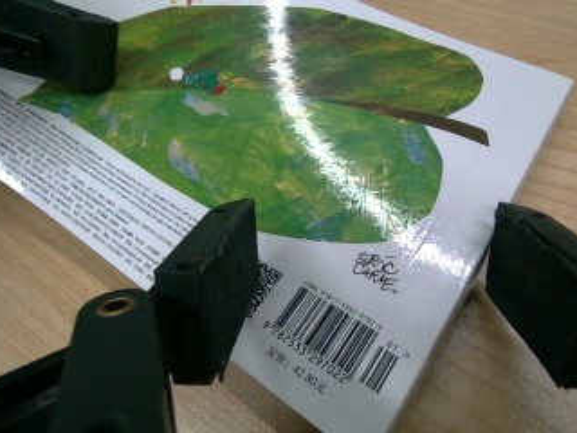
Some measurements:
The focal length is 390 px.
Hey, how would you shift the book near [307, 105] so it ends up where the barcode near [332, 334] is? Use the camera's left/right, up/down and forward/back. Right by 9 mm; down by 62 mm; back by 40 mm.
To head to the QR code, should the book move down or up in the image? Down.
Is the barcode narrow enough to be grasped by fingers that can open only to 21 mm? Yes.
